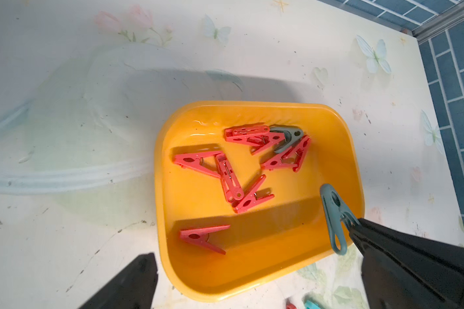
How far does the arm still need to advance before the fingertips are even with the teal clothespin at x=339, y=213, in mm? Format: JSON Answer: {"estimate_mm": 108}
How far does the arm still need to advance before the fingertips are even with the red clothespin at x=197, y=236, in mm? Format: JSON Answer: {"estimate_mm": 103}
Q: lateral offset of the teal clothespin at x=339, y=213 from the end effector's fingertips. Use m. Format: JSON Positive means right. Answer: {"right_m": 0.08}
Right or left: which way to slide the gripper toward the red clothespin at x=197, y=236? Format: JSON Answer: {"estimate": "left"}
